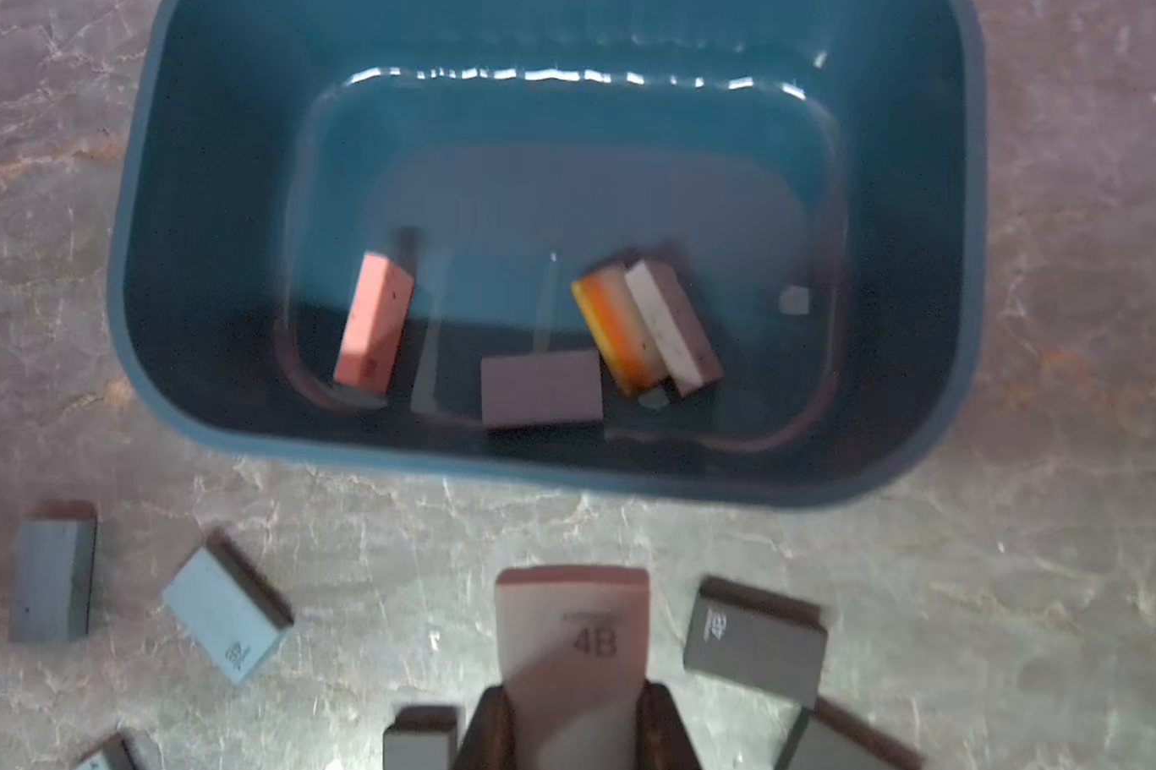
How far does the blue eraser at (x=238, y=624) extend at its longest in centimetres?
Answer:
It's about 4.6 cm long.
